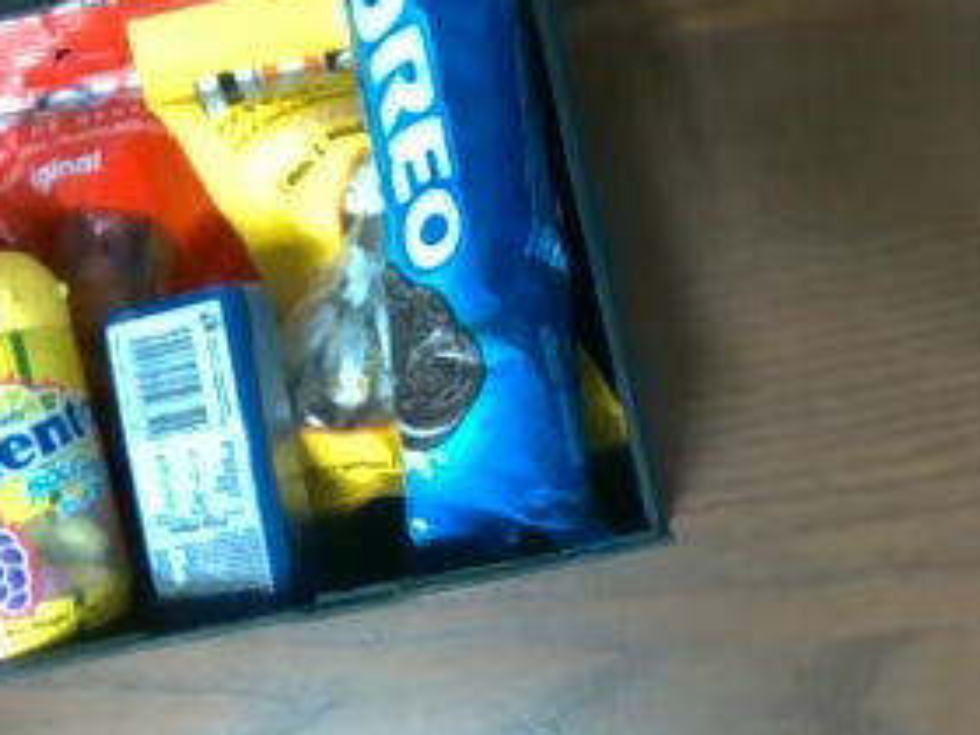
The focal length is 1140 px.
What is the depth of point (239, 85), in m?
0.30
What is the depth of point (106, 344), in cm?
28.4
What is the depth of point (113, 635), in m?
0.26
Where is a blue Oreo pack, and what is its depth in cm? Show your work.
Position in the image: (474, 218)
Edges: (383, 183), (546, 164)
Size in pixels = √((546 − 383)² + (183 − 164)²) = 164 px
Physical size ≈ 3.6 cm
Distance from the camera = focal length × physical size / size in pixels = 1140 × 3.6 / 164 = 25.0 cm
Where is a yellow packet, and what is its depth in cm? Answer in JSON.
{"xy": [243, 57], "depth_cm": 30.0}
